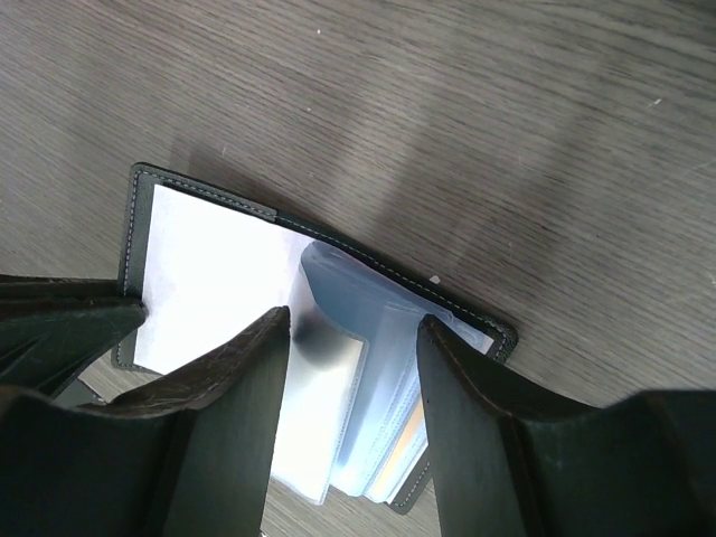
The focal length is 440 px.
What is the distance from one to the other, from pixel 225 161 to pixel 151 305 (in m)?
0.071

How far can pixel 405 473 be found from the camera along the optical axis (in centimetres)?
17.5

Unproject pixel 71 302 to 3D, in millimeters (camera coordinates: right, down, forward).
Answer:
(-111, 13, 167)

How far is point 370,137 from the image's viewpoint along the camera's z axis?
0.153 m

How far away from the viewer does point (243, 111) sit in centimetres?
17.3

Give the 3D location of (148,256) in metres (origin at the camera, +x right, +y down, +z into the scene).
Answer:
(-0.088, -0.005, 0.181)

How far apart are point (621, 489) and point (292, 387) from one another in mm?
132

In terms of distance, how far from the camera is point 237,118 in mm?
175

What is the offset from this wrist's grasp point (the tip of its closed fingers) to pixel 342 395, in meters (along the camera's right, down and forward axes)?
(-0.003, 0.028, 0.008)

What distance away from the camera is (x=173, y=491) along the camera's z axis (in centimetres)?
6.2

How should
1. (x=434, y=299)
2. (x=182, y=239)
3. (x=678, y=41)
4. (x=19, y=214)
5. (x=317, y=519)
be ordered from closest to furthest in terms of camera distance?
(x=678, y=41), (x=434, y=299), (x=182, y=239), (x=317, y=519), (x=19, y=214)

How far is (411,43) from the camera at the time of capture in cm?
13.9

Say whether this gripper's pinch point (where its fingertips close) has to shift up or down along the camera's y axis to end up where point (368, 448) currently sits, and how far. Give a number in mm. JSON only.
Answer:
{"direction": "down", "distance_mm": 52}

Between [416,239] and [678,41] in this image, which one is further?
[416,239]

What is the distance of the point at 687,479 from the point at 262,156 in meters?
0.167

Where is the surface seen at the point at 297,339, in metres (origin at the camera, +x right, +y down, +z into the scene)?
(-0.022, 0.026, 0.157)

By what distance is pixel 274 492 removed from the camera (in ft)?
0.768

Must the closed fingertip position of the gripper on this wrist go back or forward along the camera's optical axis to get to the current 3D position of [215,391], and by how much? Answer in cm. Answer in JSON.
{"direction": "back", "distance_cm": 7.0}

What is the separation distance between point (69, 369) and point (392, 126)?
15.9 centimetres

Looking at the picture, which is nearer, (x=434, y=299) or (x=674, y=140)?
(x=674, y=140)

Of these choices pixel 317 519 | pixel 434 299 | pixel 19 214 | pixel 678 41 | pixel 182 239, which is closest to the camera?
pixel 678 41

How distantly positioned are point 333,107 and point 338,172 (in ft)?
0.075

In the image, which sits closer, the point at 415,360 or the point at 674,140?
the point at 674,140

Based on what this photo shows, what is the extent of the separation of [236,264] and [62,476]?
0.459 ft

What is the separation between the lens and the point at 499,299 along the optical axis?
150mm

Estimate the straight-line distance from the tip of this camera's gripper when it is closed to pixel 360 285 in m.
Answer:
0.013

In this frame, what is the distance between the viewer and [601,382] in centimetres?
14.3
